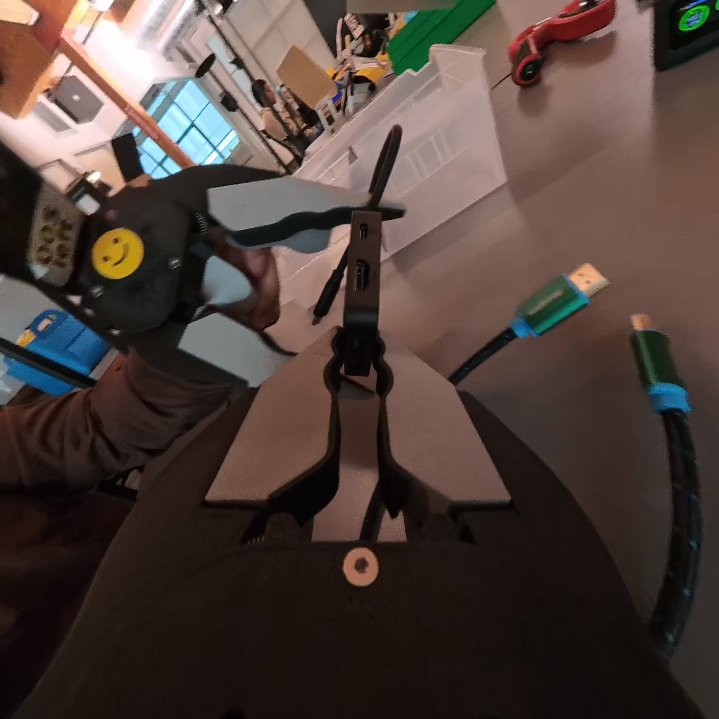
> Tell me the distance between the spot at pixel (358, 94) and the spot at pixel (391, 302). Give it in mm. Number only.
1321
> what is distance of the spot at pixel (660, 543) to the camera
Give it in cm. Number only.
10.8
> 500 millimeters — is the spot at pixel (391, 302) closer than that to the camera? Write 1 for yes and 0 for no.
1
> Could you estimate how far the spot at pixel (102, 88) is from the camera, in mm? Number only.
3753
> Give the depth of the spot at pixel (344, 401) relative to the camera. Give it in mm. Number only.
255
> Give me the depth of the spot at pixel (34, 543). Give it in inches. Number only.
11.4
